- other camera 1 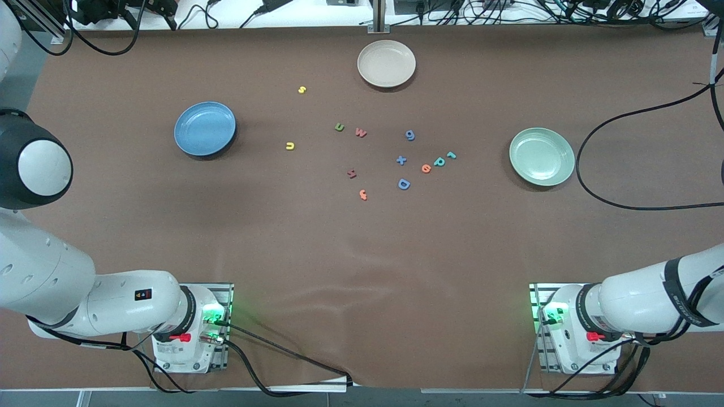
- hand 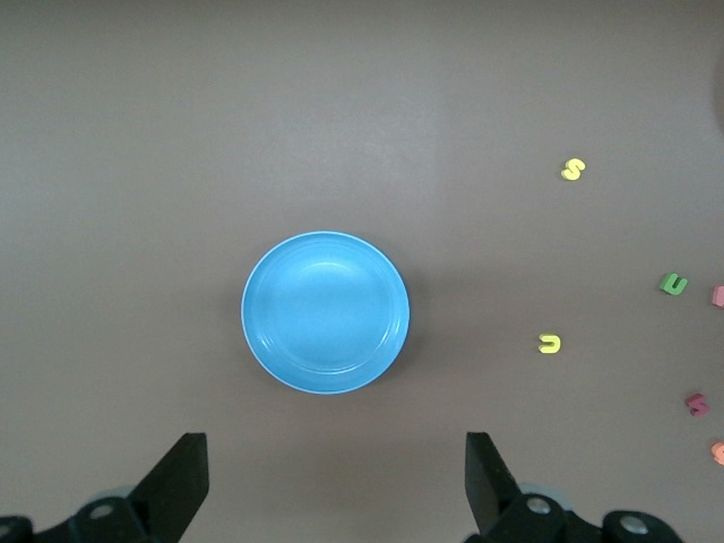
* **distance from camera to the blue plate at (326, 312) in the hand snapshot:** 54 centimetres.
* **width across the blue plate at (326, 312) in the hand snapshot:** 20 centimetres.
